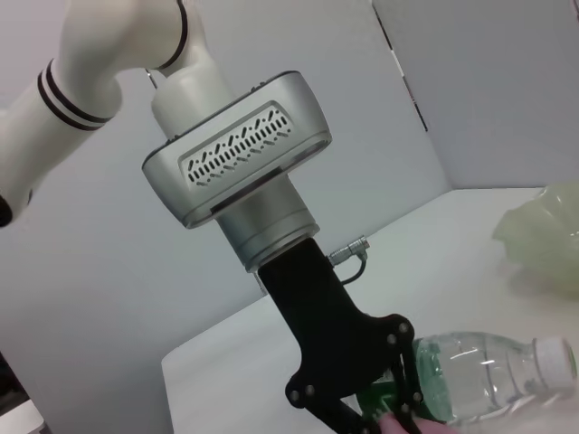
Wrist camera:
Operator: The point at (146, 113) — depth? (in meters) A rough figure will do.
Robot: 0.88 m
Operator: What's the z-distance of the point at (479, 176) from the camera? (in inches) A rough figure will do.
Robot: 37 in
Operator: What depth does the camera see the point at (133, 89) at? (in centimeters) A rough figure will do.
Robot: 87 cm
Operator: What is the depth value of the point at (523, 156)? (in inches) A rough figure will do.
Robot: 32 in
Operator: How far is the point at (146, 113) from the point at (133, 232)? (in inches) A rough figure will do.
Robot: 8 in
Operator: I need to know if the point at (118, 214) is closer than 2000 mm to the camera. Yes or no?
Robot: yes
